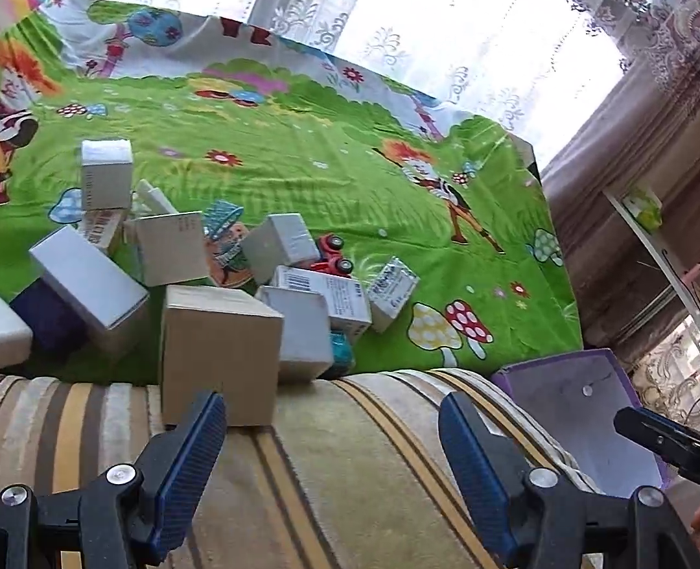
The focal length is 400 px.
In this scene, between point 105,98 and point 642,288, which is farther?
point 642,288

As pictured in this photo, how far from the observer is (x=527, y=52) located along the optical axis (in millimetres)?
821

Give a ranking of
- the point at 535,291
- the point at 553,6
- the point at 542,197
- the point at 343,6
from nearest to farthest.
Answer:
the point at 535,291, the point at 542,197, the point at 343,6, the point at 553,6

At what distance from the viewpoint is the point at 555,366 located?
1.496ft

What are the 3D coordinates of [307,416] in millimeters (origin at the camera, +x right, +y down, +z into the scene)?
(-20, 65, 188)

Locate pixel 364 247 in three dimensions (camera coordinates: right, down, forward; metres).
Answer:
(0.015, -0.038, 0.404)

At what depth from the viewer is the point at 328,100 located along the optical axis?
2.094 ft

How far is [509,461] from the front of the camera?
0.080 metres

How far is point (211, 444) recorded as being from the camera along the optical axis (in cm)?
9.9

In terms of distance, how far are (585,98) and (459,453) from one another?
125.8 centimetres

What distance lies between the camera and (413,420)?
0.202m

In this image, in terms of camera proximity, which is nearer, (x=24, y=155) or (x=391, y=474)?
(x=391, y=474)

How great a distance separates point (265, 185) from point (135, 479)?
0.363 meters

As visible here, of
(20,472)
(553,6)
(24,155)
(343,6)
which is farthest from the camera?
(553,6)

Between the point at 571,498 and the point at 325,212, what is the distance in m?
0.375

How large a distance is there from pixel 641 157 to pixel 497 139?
0.736 m

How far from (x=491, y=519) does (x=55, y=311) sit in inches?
9.30

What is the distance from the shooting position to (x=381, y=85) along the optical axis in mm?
738

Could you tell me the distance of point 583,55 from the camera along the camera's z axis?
0.844 m

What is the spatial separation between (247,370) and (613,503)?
14.1cm

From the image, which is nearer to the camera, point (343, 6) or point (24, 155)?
point (24, 155)

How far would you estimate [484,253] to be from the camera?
524mm

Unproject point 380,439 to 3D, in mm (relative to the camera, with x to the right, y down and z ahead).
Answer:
(15, 74, 182)
